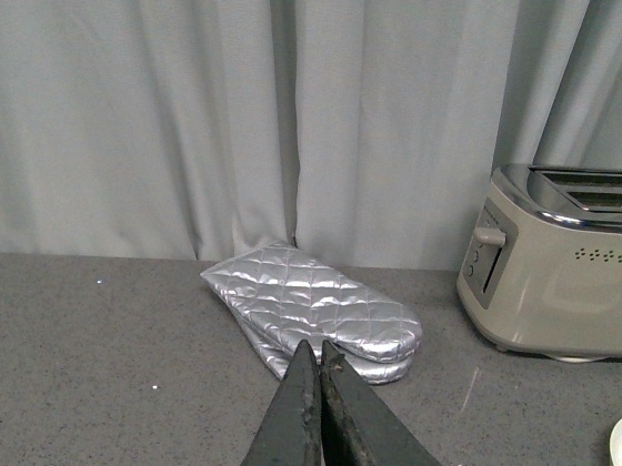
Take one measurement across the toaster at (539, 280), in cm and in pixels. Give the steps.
Physical size ≈ 22.2 cm
Endpoints: (539, 166), (539, 353)
Size in pixels = 353 − 166 = 187 px
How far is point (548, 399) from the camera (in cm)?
46.9
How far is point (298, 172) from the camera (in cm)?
62.7
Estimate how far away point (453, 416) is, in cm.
44.7
